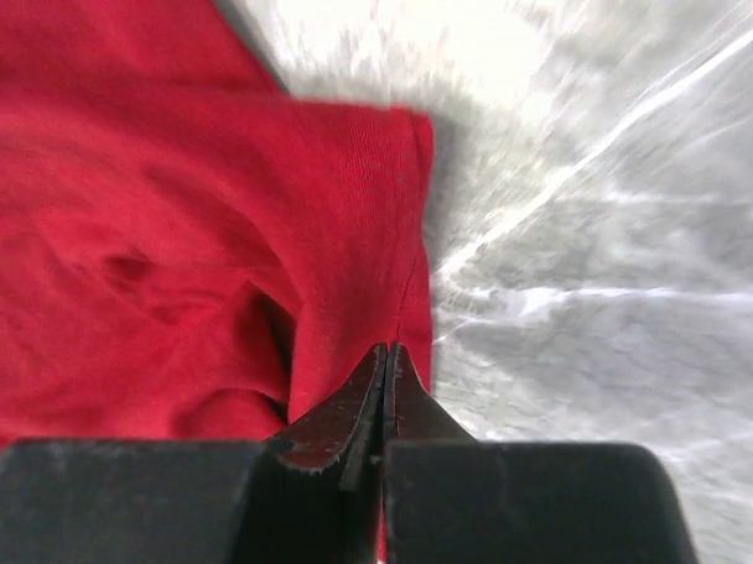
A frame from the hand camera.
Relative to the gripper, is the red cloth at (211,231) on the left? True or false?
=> True
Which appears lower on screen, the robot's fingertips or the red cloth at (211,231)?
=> The robot's fingertips
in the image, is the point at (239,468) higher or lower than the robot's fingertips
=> Lower
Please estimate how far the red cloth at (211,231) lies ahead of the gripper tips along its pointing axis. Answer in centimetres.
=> 2
